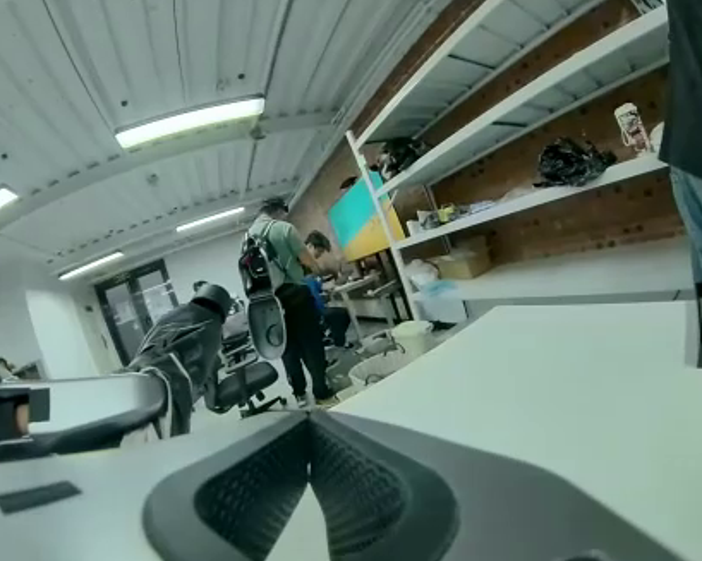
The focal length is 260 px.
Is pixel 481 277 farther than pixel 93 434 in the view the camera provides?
Yes

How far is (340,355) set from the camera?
2720mm

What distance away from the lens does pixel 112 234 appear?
3.194 meters

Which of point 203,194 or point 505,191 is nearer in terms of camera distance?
point 505,191

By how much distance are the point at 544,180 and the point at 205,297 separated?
1.337m

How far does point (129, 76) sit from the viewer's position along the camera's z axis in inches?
47.10

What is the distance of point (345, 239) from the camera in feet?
9.849

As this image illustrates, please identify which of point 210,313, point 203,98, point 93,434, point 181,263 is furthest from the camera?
point 181,263

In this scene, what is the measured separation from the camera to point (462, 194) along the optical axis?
6.588 ft

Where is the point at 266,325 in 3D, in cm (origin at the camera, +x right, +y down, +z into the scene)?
(-58.8, 31.6, 174.1)

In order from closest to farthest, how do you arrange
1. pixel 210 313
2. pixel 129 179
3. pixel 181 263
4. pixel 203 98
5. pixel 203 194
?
pixel 210 313, pixel 203 98, pixel 129 179, pixel 203 194, pixel 181 263

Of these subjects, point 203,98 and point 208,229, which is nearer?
point 203,98

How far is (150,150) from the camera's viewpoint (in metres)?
2.001

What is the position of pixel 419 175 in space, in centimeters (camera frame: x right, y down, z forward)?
(48.7, -72.5, 174.1)

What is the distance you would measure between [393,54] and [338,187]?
1.941 meters

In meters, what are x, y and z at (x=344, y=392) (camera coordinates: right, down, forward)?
(-0.039, 0.842, 1.866)

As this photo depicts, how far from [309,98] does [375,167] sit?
1.590 meters

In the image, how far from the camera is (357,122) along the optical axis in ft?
8.893

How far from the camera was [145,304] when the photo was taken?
13.392 ft

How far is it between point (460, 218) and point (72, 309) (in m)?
5.772

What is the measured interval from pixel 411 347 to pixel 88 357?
17.512 ft

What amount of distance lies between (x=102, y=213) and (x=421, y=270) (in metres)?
4.084

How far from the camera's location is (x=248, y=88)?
1.995 m
